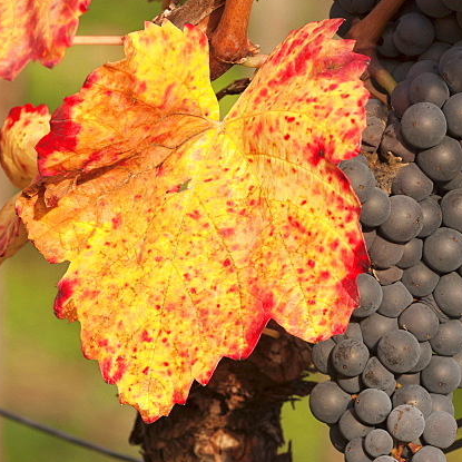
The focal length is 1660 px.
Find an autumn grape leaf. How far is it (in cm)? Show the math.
Position in the image: (203, 207)
Endpoints: (99, 364), (333, 20)
Apparent size = sqrt((333 - 99)**2 + (364 - 20)**2) = 416 px
True size ~ 11.9 cm
Distance = focal length * true size / apparent size = 1660 * 11.9 / 416 = 47.5 cm
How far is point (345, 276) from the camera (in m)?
0.46
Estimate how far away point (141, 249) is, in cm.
48.3
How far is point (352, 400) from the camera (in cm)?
51.2
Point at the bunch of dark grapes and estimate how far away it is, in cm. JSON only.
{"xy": [433, 261], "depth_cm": 50.6}
